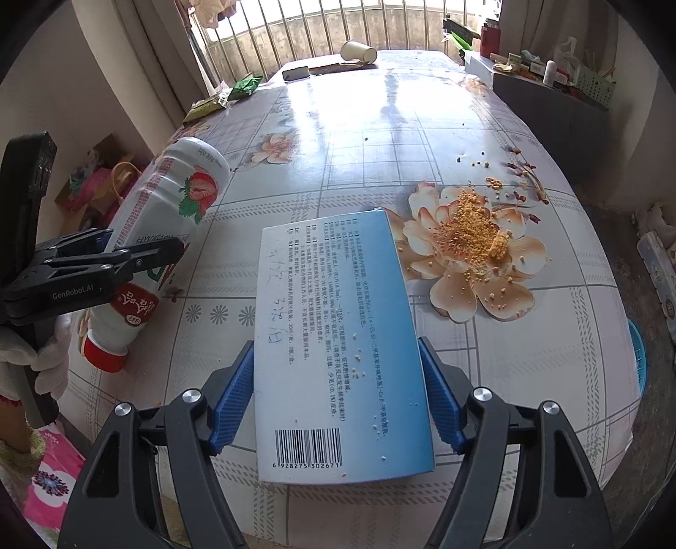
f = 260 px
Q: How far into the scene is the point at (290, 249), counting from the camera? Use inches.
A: ~5.2in
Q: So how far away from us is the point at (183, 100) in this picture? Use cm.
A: ~91.1cm
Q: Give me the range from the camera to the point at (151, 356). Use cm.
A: ~15.9cm
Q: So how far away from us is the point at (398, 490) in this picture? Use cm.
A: ~9.5cm
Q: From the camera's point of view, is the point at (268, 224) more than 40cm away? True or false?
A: false
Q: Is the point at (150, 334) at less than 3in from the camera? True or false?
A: false
